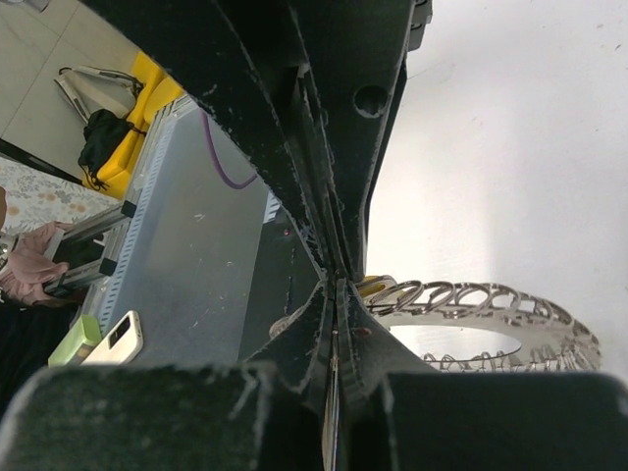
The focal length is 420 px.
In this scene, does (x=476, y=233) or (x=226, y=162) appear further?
(x=226, y=162)

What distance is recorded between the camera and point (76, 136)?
2.612 m

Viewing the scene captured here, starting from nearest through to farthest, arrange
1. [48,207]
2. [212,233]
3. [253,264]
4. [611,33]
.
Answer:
[611,33] → [253,264] → [212,233] → [48,207]

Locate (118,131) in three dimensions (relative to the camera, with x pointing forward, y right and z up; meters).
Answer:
(2.378, -1.065, 0.565)

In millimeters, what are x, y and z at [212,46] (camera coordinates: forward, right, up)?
(78, -18, 34)

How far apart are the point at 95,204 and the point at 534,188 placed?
2539 mm

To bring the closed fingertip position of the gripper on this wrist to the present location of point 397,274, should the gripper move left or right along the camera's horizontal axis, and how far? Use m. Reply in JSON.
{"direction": "right", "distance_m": 0.072}

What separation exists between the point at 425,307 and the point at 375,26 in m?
0.100

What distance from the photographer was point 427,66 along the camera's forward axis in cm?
50.6

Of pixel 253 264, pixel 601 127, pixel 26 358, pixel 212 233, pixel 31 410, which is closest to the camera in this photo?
pixel 31 410

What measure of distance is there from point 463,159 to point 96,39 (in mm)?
3019

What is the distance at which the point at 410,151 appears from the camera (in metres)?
0.461

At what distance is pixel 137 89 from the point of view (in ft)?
8.637

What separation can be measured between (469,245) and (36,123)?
2800mm

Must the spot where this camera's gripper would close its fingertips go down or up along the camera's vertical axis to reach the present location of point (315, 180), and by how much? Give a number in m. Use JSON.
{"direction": "up", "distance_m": 0.033}

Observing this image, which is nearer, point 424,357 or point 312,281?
point 424,357

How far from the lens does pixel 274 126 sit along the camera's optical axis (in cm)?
9.6

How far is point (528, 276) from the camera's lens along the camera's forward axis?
322 mm

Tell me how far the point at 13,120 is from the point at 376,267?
2.715m

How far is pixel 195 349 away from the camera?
541 millimetres

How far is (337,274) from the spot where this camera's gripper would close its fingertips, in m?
0.011

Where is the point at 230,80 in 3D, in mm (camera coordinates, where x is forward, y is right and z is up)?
(85, -17, 31)

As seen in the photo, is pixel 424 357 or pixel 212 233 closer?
pixel 424 357

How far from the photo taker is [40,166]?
246.2cm

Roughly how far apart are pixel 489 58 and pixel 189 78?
453mm

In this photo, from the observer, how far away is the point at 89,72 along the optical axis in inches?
101.55

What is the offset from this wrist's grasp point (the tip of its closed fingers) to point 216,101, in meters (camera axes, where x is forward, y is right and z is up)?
(-0.058, -0.028, 0.047)
